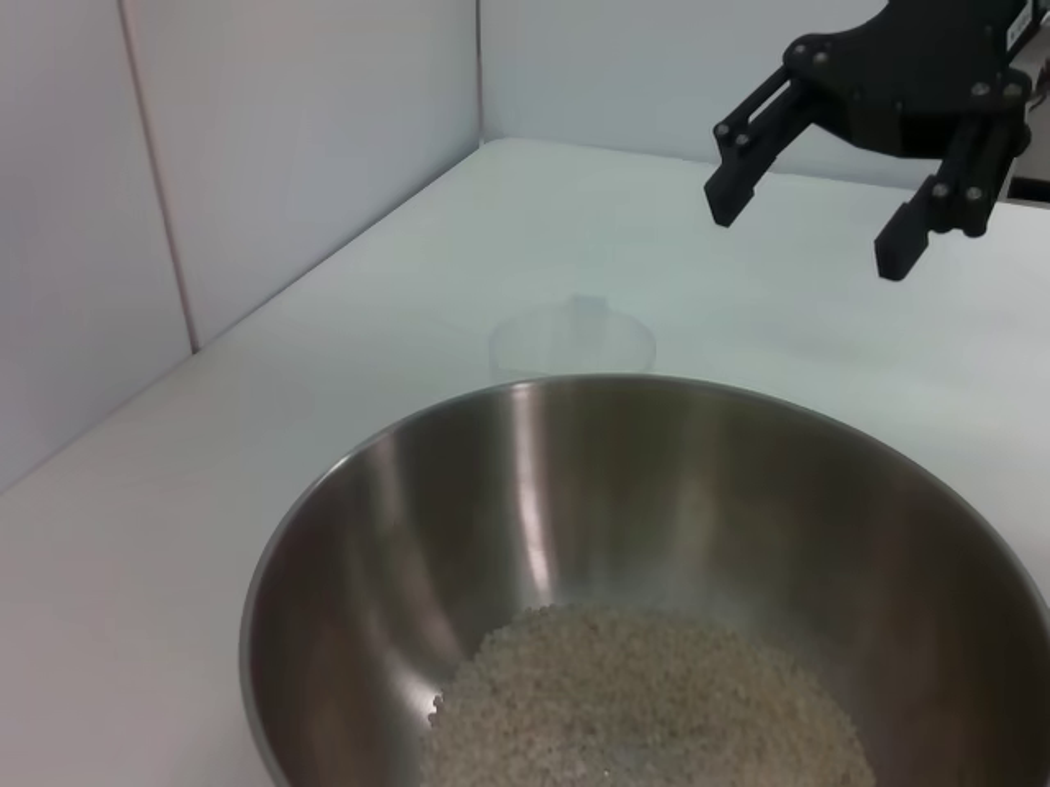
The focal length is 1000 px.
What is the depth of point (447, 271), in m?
0.645
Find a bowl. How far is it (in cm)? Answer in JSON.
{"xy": [542, 494], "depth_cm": 37.8}
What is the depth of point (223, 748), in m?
0.344
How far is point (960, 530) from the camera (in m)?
0.314
